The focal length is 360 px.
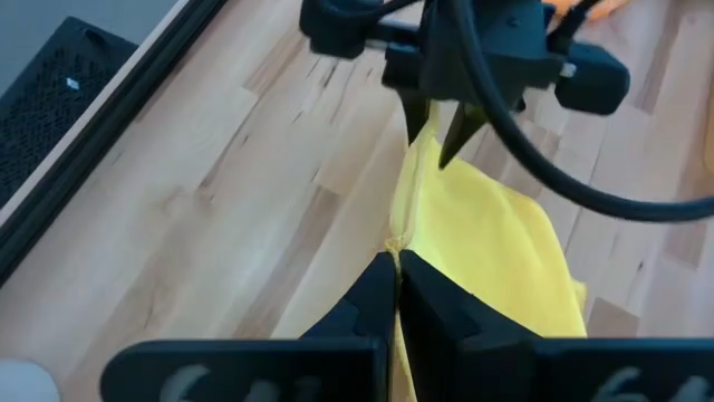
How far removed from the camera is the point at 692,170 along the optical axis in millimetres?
396

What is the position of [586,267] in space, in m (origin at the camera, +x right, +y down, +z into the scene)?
(0.226, 0.062, 0.358)

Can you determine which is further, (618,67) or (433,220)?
(433,220)

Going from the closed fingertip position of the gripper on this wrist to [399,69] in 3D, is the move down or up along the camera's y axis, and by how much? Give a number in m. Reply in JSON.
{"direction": "up", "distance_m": 0.101}

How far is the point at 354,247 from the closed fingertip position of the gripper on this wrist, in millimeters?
237

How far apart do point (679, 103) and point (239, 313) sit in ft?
1.763

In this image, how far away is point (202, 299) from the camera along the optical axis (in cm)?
32.1

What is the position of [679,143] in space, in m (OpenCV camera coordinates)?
(0.361, -0.069, 0.404)

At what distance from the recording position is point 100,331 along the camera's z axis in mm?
308

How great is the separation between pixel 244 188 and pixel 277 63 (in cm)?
14.4

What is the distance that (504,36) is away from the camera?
0.159 metres

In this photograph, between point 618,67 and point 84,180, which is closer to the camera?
point 618,67

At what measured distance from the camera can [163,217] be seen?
1.106 ft

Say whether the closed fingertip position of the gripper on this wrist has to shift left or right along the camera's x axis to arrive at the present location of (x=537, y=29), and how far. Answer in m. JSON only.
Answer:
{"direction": "right", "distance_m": 0.069}

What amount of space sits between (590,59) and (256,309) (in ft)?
1.012

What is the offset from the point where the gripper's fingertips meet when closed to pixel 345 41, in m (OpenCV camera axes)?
(-0.019, -0.114, 0.101)

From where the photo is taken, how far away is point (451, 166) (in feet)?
1.182

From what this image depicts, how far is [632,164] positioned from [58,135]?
2.821 feet

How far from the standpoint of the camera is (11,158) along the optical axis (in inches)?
23.98

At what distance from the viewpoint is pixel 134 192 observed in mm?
341

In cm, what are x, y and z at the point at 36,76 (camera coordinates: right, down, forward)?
(-58.7, -23.2, 64.8)

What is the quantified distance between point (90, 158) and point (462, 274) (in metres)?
0.364

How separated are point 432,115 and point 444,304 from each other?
7.70 inches

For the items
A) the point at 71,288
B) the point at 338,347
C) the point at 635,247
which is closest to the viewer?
the point at 338,347

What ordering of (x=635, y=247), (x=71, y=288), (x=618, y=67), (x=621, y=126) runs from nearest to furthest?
(x=618, y=67) < (x=71, y=288) < (x=635, y=247) < (x=621, y=126)

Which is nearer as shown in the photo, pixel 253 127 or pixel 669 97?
pixel 253 127

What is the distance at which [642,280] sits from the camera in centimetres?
35.9
